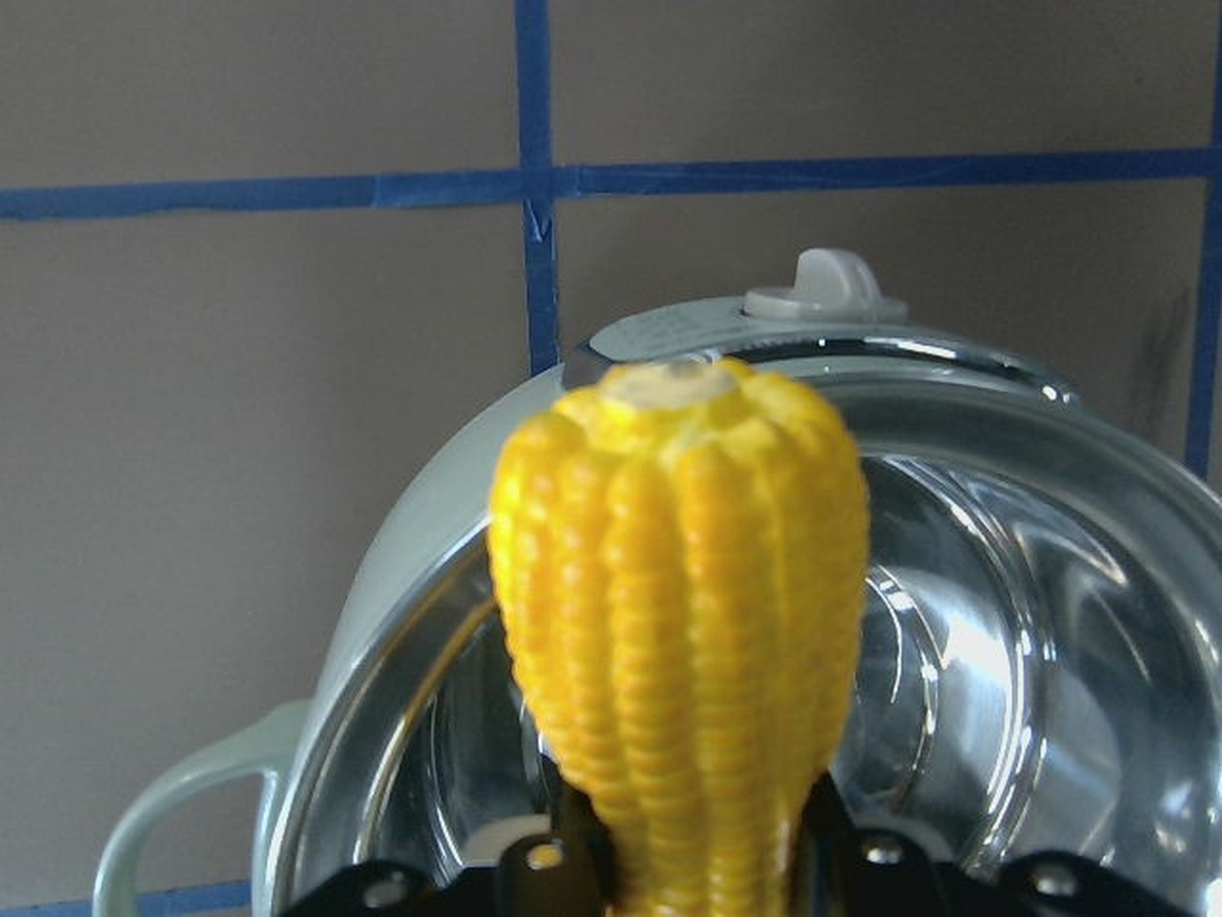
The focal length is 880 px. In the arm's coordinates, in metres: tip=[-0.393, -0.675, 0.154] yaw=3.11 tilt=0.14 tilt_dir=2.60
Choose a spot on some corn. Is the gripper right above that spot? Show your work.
Corn: at (676, 530)
Going straight down, the gripper lands at: (684, 778)
Gap right in the image ≈ -0.009 m
Gap up in the image ≈ 0.058 m
Image right, in the arm's axes = (cos(yaw), sin(yaw)) = (cos(3.11), sin(3.11)) = (-1.000, 0.032)
Image up, in the arm's axes = (-sin(yaw), cos(yaw)) = (-0.032, -1.000)
Move = gap right * image right + gap up * image up = -0.009 * (-1.000, 0.032) + 0.058 * (-0.032, -1.000) = (0.007, -0.058) m
Goal = tip + move = (-0.393, -0.675) + (0.007, -0.058) = (-0.386, -0.733) m
Distance to move = sqrt(0.007^2 + (-0.058)^2) = 0.058 m
Lined up (within 0.02 m)? 0.058 >= 0.02, so no
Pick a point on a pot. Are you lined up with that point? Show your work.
Pot: at (1037, 711)
Going straight down, the gripper lands at: (684, 778)
Gap right in the image ≈ 0.124 m
Gap up in the image ≈ -0.035 m (measured parallel to the ground, though from here the point appears above the landing spot)
Image right, in the arm's axes = (cos(yaw), sin(yaw)) = (cos(3.11), sin(3.11)) = (-1.000, 0.032)
Image up, in the arm's axes = (-sin(yaw), cos(yaw)) = (-0.032, -1.000)
Move = gap right * image right + gap up * image up = 0.124 * (-1.000, 0.032) + (-0.035) * (-0.032, -1.000) = (-0.123, 0.039) m
Goal = tip + move = (-0.393, -0.675) + (-0.123, 0.039) = (-0.516, -0.636) m
Distance to move = sqrt((-0.123)^2 + 0.039^2) = 0.129 m
Lined up (within 0.02 m)? 0.129 >= 0.02, so no
